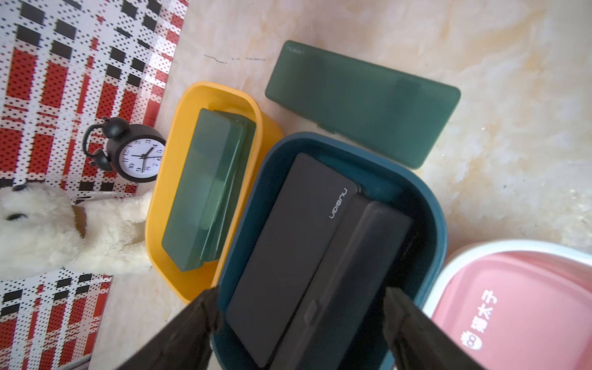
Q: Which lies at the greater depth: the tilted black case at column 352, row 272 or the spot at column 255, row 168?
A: the spot at column 255, row 168
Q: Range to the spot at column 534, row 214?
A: 0.155 metres
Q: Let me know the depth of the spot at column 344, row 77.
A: 0.211 metres
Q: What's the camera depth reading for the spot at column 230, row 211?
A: 0.293 metres
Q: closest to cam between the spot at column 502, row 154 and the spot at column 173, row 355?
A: the spot at column 173, row 355
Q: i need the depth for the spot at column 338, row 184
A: 0.175 metres
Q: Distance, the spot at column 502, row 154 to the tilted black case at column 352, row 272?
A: 0.149 metres
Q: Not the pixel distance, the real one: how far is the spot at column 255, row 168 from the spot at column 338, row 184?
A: 0.087 metres
